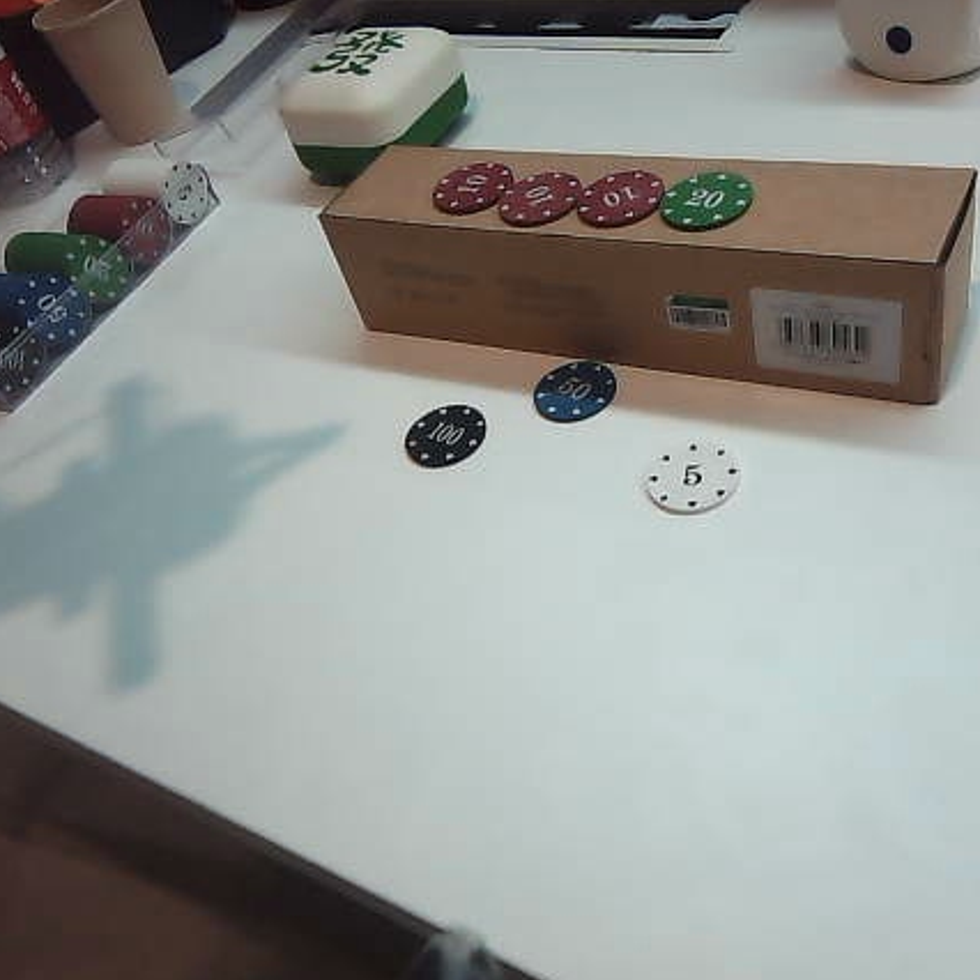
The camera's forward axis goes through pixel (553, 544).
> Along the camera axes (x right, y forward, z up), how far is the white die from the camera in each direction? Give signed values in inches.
[7.4, 22.5, 10.9]
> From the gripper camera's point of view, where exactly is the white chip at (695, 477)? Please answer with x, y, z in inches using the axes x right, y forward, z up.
[2.3, 16.9, 1.1]
